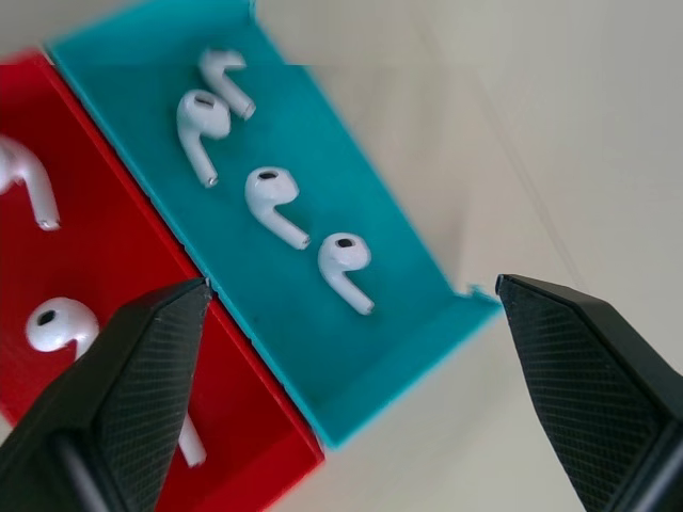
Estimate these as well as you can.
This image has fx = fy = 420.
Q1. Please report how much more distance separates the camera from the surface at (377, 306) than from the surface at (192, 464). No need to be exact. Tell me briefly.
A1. My estimate is 0.05 m.

